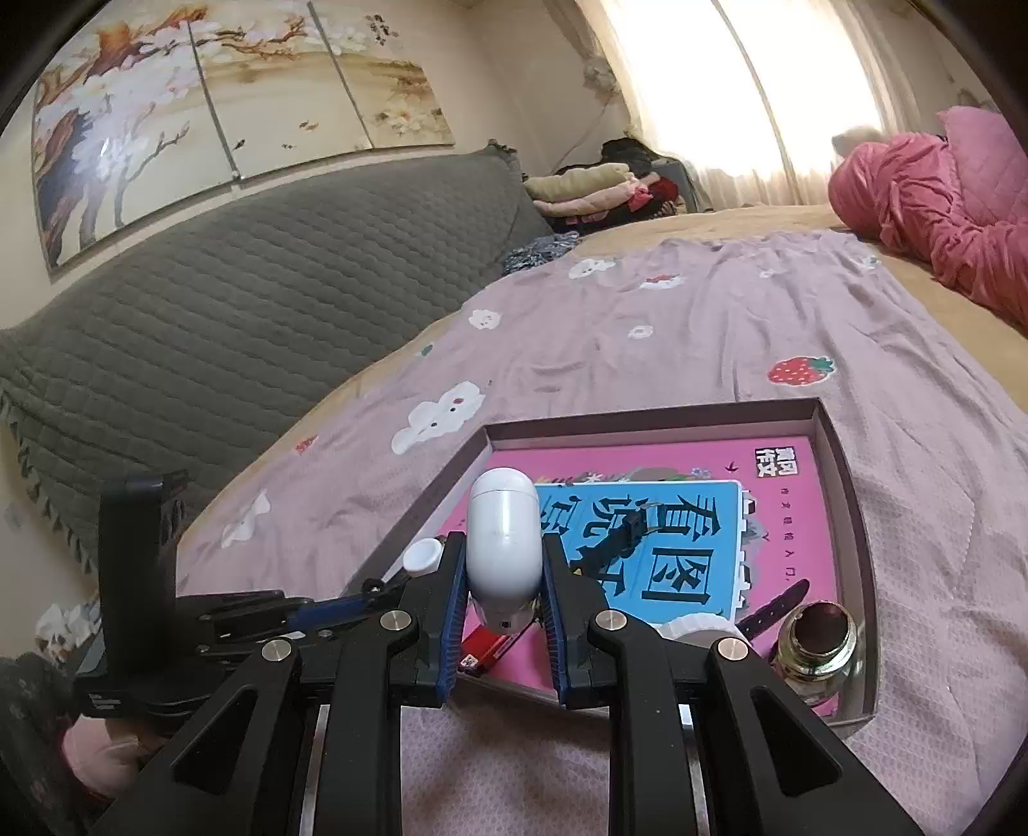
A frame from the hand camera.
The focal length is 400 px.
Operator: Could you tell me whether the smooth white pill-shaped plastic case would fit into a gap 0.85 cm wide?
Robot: no
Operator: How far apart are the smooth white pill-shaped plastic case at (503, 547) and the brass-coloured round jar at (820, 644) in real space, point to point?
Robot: 13.2 cm
